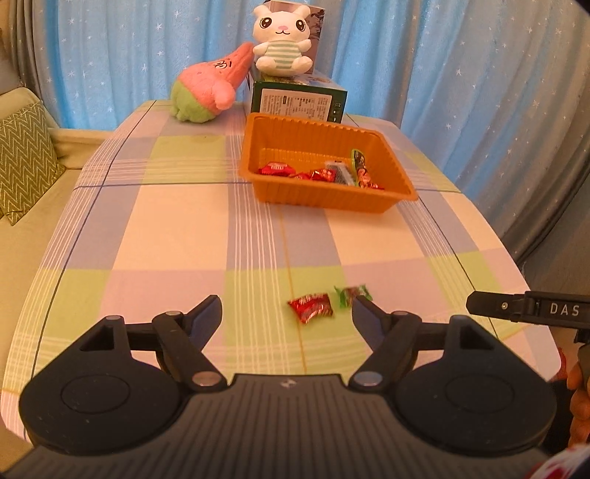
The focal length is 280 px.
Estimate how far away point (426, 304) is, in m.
0.33
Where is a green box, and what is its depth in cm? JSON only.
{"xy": [308, 95], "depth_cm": 52.5}
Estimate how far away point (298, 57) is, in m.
0.49
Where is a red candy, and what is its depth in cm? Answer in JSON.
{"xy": [308, 306], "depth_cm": 28.7}
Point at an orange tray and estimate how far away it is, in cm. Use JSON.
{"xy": [299, 143], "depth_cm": 52.3}
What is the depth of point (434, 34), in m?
0.62
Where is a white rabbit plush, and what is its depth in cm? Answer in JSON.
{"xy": [281, 34], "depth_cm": 45.8}
